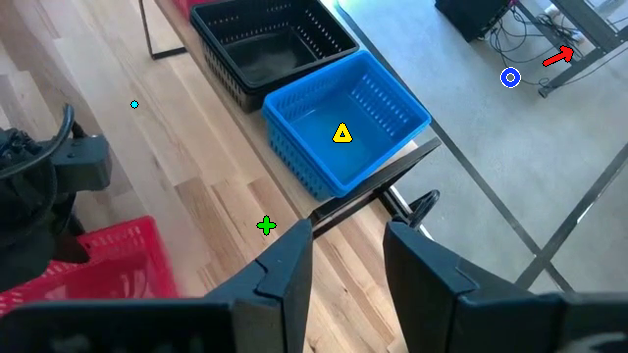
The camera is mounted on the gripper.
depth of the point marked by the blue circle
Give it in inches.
100.2 inches
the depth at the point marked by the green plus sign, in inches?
18.4 inches
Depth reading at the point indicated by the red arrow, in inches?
99.0 inches
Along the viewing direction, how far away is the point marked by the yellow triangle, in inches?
14.6 inches
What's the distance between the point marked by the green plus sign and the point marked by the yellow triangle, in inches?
7.4 inches
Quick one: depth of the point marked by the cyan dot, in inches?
18.7 inches
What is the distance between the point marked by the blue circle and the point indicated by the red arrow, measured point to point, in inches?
19.9 inches
